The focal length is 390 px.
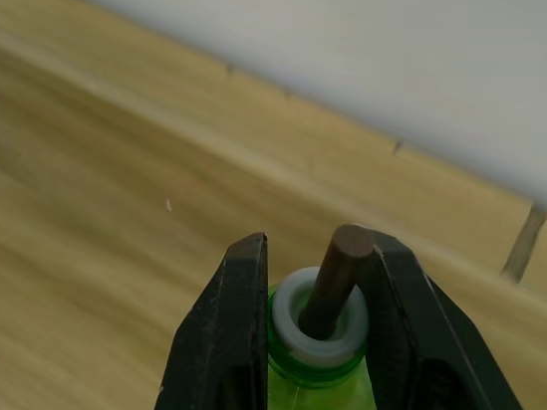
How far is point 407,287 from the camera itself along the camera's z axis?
0.07m

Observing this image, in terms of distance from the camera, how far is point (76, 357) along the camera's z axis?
0.581ft

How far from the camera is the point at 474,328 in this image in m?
0.07

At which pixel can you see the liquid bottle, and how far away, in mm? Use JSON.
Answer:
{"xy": [318, 393], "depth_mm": 83}

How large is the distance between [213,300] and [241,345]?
0.01 metres

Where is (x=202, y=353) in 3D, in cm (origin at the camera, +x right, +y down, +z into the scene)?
(-1.1, 2.3, 6.1)

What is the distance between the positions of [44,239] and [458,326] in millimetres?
206

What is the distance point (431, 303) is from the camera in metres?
0.07

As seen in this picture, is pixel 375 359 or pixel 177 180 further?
pixel 177 180

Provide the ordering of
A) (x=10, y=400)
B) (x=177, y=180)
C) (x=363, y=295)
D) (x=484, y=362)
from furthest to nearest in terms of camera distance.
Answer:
(x=177, y=180) → (x=10, y=400) → (x=363, y=295) → (x=484, y=362)

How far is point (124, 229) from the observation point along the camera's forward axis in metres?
0.21

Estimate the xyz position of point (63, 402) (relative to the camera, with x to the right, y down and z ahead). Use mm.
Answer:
(-91, 86, 168)

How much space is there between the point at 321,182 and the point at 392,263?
0.542ft

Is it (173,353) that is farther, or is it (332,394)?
(332,394)

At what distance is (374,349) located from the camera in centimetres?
7.7

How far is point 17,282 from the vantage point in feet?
0.63

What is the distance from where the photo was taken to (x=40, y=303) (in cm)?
18.8

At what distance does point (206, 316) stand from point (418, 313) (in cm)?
3.6
